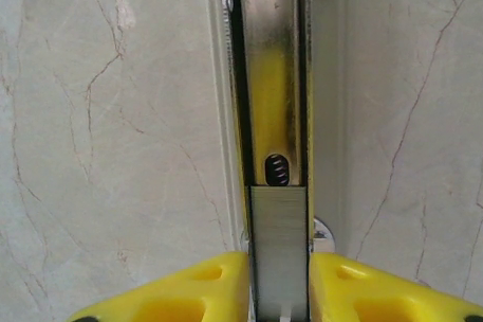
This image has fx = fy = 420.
Question: Estimate the distance between the camera and the open stapler at column 272, row 74. (Unit: centimetres) Just the number.
Answer: 8.0

Question: Verify: TCP axis passes within 2.2 cm of the open stapler at column 272, row 74.
Answer: No.

